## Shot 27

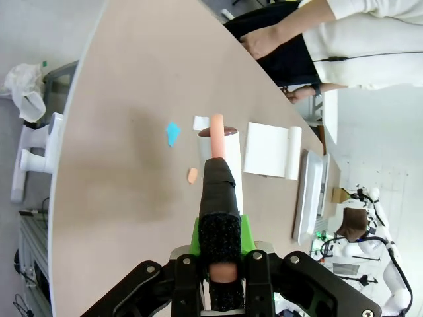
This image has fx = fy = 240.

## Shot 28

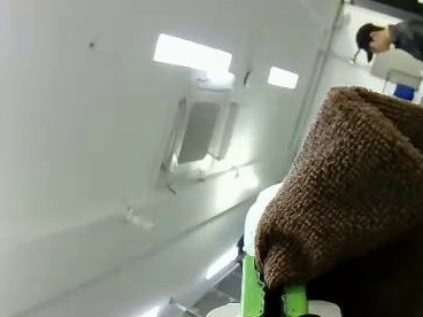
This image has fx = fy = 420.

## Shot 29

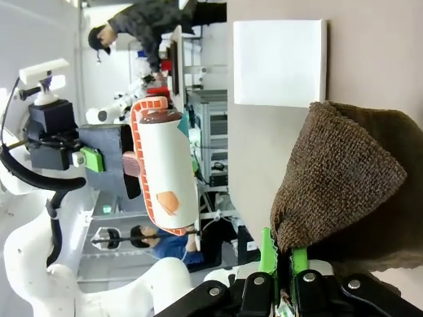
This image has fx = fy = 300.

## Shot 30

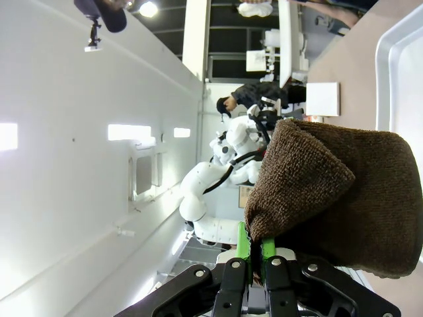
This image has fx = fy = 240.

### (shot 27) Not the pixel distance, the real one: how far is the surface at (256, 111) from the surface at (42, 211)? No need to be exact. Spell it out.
Ninety centimetres.

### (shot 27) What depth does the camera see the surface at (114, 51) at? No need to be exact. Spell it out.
Twenty-two centimetres.

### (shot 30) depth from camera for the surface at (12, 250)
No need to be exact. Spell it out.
One hundred twenty-one centimetres.

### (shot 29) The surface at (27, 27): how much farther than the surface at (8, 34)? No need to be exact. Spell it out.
Forty-six centimetres.

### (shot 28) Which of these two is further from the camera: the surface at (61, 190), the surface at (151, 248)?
The surface at (151, 248).

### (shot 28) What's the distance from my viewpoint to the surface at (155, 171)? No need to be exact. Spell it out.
Two hundred ninety-six centimetres.

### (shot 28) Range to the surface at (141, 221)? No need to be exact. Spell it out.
Two hundred ninety-five centimetres.

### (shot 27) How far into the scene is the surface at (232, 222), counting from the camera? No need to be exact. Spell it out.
Eleven centimetres.

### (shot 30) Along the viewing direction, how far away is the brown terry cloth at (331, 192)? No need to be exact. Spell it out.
Eleven centimetres.

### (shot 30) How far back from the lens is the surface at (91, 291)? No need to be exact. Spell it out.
Two hundred eleven centimetres.

